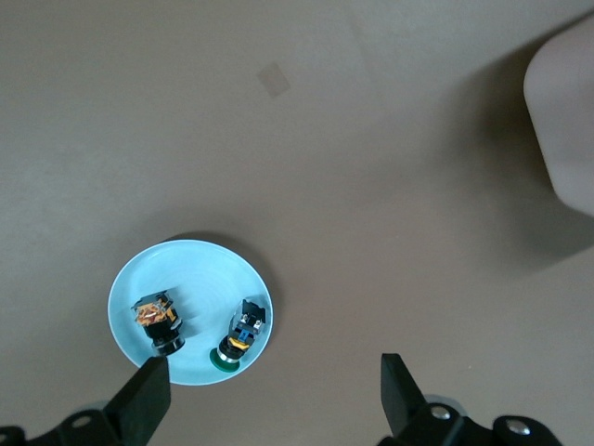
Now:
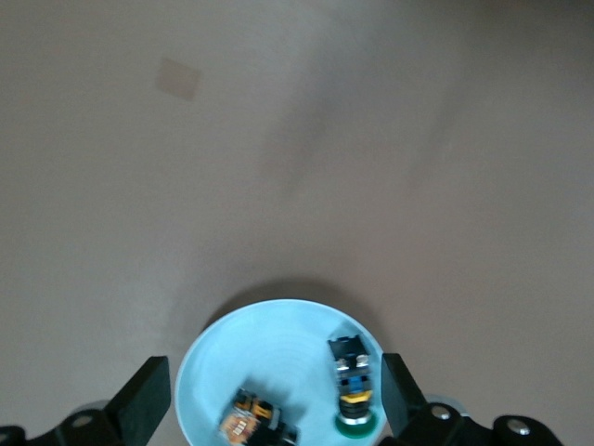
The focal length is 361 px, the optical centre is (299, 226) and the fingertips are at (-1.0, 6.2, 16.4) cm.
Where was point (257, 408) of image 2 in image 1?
[169, 310]
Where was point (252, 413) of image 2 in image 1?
[165, 310]
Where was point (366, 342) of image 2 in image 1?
[267, 316]
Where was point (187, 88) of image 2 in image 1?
[275, 89]
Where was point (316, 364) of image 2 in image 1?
[225, 309]
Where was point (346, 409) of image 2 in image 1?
[226, 347]
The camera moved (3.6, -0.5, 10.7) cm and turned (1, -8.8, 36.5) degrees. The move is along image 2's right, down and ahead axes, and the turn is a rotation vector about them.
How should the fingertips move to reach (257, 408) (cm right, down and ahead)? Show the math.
In image 1: (169, 310)
Lens distortion: small
With the camera's turn undone = (169, 310) rotated by (-1, 8.8, -36.5) degrees = (299, 357)
Disparity in y = 357 - 408 = -51 px
Pixels from centre = 357 - 226 = 131 px
Depth = (focal length * move down - pixels from centre * move ahead) / disparity = (361 * (-0.5) - 131 * 10.7) / (-51) = (-180.5 - 1401.7) / (-51) = -1582.2 / (-51) = 31.0 cm
Right of the camera = (x - centre x) * depth / focal length = (257 - 299) * 31.0 / 361 = -3.6 cm
Down from the camera = (y - centre y) * depth / focal length = (408 - 226) * 31.0 / 361 = 15.6 cm
Offset = (right, down, depth) - fingertips = (-3.6, 15.6, 31.0) - (-1.0, 6.2, 16.4) = (-2.6, 9.4, 14.6) cm
Between the fingers? no
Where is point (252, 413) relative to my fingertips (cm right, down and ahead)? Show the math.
In image 1: (165, 310)
Lens distortion: small
With the camera's turn undone = (165, 310) rotated by (-1, 8.8, -36.5) degrees = (296, 359)
Disparity in y = 359 - 413 = -54 px
Pixels from centre = 359 - 226 = 133 px
Depth = (focal length * move down - pixels from centre * move ahead) / disparity = (361 * (-0.5) - 133 * 10.7) / (-54) = (-180.5 - 1423.1) / (-54) = -1603.6 / (-54) = 29.7 cm
Right of the camera = (x - centre x) * depth / focal length = (252 - 299) * 29.7 / 361 = -3.9 cm
Down from the camera = (y - centre y) * depth / focal length = (413 - 226) * 29.7 / 361 = 15.4 cm
Offset = (right, down, depth) - fingertips = (-3.9, 15.4, 29.7) - (-1.0, 6.2, 16.4) = (-2.9, 9.2, 13.3) cm
Between the fingers? no
